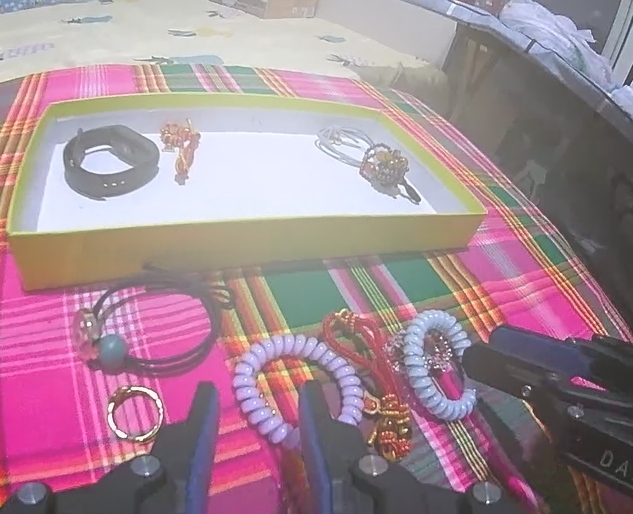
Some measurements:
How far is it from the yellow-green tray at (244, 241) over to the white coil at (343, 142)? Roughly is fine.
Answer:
Close to 7 inches.
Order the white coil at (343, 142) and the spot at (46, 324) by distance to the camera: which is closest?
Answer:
Pretty sure it's the spot at (46, 324).
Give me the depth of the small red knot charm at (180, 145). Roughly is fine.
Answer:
It's roughly 10 inches from the lens.
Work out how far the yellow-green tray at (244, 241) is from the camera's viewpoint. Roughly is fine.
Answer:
Depth: 7 inches.
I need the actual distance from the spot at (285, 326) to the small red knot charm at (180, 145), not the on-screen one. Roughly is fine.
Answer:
I'd say 6 inches.
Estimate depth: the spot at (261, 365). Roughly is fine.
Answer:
The depth is 6 inches.
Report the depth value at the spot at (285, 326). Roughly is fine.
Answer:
I'd say 7 inches.
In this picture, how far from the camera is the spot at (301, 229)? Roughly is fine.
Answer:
I'd estimate 7 inches.
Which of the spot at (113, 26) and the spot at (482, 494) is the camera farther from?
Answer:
That would be the spot at (113, 26).
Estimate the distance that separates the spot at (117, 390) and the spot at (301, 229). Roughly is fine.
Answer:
I get 4 inches.
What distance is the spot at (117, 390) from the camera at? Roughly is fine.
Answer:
I'd say 5 inches.
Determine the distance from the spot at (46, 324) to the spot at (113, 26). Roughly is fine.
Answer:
Straight line: 40 inches.
